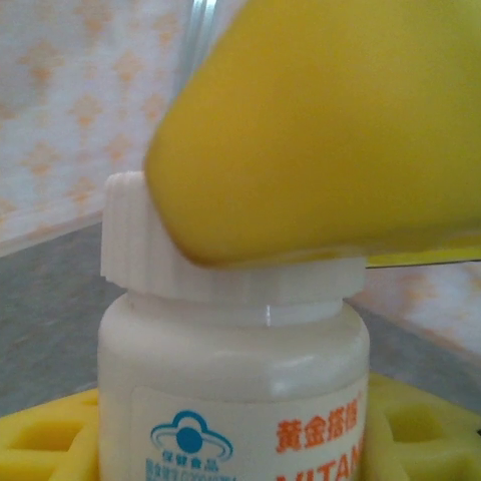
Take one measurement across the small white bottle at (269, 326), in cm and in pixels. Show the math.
Physical span ~ 4.2 cm
Endpoints: (100, 326), (365, 326)
Apparent span = 365 - 100 = 265 px
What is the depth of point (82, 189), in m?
0.617
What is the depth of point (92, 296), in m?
0.468
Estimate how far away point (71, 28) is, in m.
0.480
